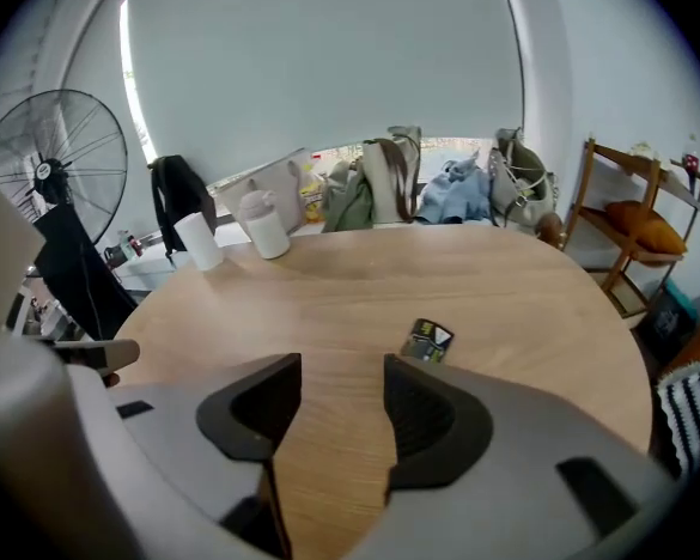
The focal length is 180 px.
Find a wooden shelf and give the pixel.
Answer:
(640, 224)

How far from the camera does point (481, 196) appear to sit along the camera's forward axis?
0.431 meters

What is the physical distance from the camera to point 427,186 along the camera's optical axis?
0.493 metres

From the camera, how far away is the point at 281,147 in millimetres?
561

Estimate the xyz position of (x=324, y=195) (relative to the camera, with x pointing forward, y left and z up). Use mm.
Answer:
(530, 78, 265)

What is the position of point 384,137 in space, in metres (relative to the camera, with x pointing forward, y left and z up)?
(0.512, -0.124, 0.486)

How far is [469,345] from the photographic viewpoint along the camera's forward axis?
165 millimetres

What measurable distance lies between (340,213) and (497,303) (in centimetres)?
40.9

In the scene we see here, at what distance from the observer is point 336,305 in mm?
238

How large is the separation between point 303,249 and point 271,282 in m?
0.105

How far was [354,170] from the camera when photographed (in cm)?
57.6

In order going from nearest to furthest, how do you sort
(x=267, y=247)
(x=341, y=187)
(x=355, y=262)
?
(x=355, y=262)
(x=267, y=247)
(x=341, y=187)

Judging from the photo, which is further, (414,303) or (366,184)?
(366,184)

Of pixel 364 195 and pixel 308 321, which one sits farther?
pixel 364 195

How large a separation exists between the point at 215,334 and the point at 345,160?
2.150ft

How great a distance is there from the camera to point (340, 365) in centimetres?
17.6

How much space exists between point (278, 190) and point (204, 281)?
0.352 m

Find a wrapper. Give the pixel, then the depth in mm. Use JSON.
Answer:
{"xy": [428, 342], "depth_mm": 170}

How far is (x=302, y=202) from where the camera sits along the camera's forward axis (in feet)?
1.859
